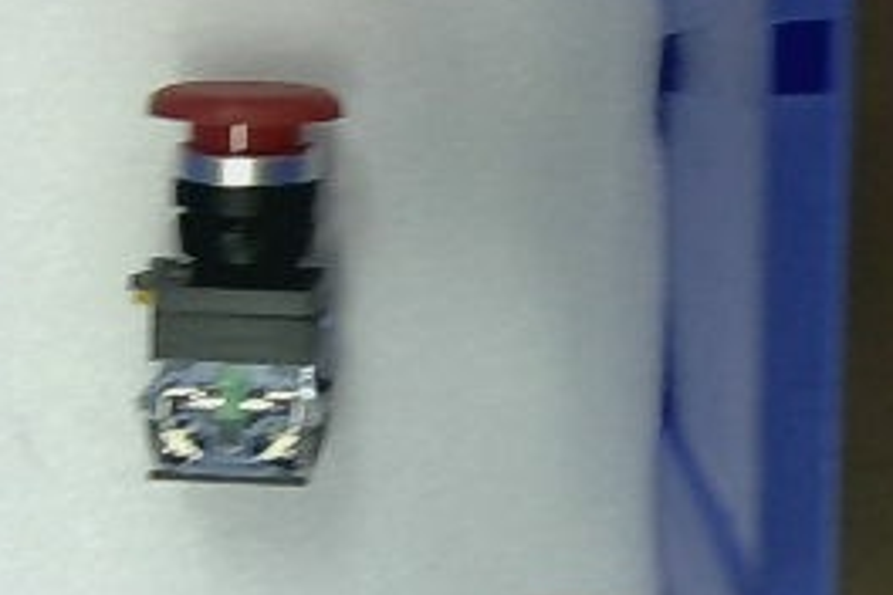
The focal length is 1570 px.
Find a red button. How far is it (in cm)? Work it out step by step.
Position in the image: (238, 120)
Opposite edges: (157, 118), (339, 118)
Span in the image = 339 - 157 = 182 px
Real span ≈ 3.5 cm
Distance from the camera = focal length × real span / span in the image = 1570 × 3.5 / 182 = 30.2 cm
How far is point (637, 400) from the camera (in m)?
0.340
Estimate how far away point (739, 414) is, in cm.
24.7
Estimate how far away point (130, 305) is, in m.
0.337
